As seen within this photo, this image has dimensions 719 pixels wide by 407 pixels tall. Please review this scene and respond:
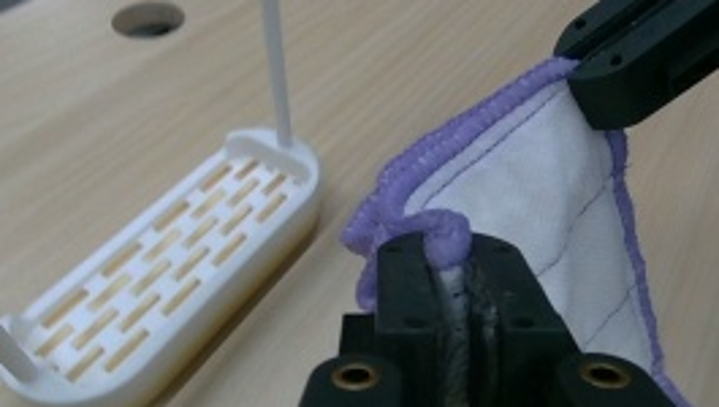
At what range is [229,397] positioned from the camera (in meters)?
0.24

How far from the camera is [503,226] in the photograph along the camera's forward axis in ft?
0.38

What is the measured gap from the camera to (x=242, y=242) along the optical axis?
0.28m

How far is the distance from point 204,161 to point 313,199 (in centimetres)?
6.6

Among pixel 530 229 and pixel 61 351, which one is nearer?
pixel 530 229

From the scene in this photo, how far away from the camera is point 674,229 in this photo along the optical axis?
1.012 feet

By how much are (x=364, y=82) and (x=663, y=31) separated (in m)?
0.27

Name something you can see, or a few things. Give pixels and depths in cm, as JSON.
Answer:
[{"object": "cloth", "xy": [527, 221], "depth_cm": 11.9}, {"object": "rack", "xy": [166, 272], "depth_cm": 26.9}]

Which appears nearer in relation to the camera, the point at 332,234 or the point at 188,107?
the point at 332,234

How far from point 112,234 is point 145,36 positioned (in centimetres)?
18.6

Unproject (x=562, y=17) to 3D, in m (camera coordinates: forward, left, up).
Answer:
(0.455, -0.158, 0.144)

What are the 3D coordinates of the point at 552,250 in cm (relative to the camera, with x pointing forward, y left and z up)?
(12.0, -4.0, -1.0)

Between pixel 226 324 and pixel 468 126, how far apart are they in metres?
0.17

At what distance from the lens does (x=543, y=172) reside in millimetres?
126

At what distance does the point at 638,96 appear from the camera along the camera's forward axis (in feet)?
0.46

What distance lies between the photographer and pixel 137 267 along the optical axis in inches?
10.66

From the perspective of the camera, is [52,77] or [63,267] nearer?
[63,267]

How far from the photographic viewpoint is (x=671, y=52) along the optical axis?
0.14 m
